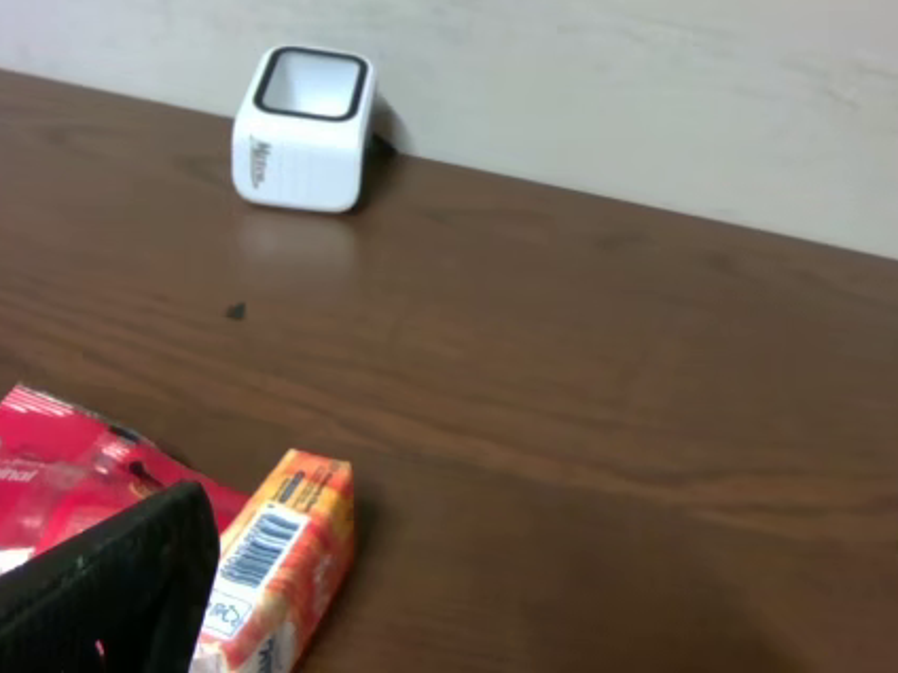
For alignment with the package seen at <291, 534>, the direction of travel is left.
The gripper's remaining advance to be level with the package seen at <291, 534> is 0.09 metres.
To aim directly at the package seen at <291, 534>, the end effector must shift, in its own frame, down.
